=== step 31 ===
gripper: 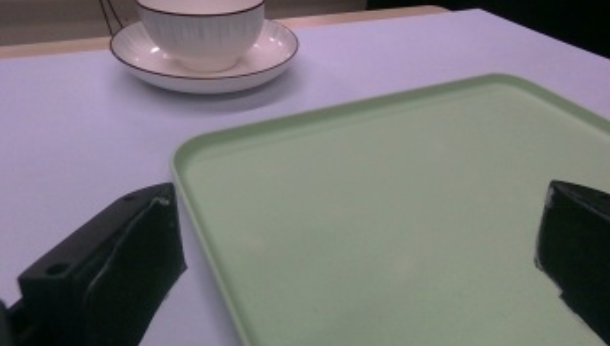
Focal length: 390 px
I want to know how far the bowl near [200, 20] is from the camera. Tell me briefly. It's about 32.3 centimetres away.
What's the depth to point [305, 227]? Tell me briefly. It's 24.0 centimetres away.
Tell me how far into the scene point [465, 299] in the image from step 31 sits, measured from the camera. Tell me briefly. About 20.7 centimetres from the camera.
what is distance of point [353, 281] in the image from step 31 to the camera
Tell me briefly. I'd say 21.2 centimetres.
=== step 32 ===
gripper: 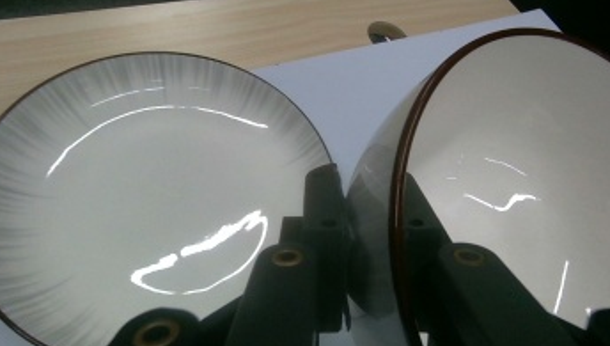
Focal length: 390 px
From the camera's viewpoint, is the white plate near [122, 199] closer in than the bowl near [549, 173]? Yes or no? No
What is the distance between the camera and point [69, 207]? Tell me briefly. Its depth is about 20.7 centimetres.
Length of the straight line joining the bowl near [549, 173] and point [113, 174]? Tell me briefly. Around 21.3 centimetres.
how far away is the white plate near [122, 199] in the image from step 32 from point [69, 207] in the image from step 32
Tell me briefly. Straight line: 2.5 centimetres.
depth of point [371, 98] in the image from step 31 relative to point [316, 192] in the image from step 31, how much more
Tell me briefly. It's 8.3 centimetres deeper.
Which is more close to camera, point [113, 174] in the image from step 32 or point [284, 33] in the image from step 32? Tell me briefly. Point [113, 174] in the image from step 32, by the look of it.
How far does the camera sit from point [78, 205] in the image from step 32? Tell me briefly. I'd say 20.9 centimetres.
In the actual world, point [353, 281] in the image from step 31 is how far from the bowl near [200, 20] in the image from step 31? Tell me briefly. Close to 24.5 centimetres.
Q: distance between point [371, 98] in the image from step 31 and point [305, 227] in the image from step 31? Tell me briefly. ~16.1 centimetres
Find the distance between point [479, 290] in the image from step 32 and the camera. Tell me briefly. Somewhere near 6.0 centimetres.
